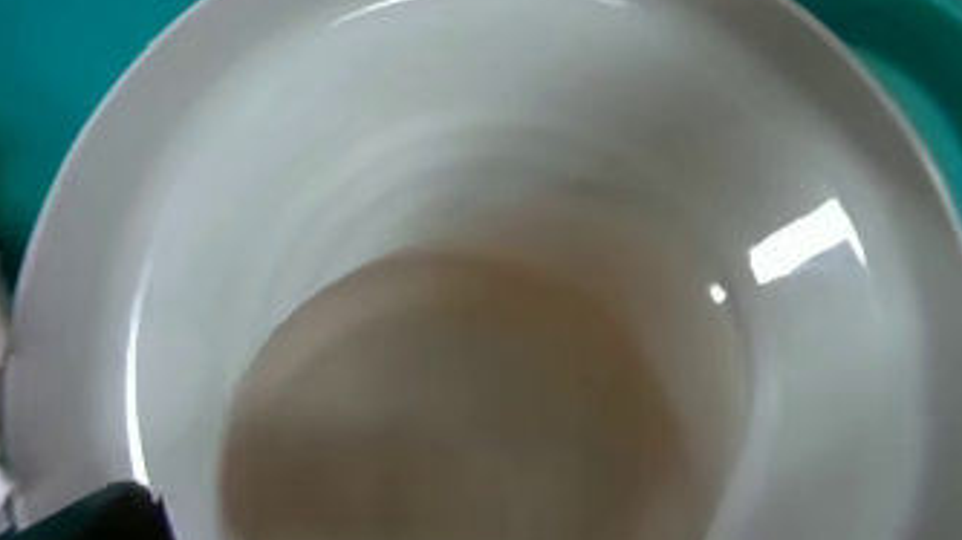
The sideways direction that takes the gripper away from the small white cup at column 472, row 472 is right.
Side of the gripper the pale grey-green plate at column 850, row 255 is on (as seen in the image): right
The way the pale grey-green plate at column 850, row 255 must go, vertically in the frame, to land at the small white cup at column 472, row 472 is down.
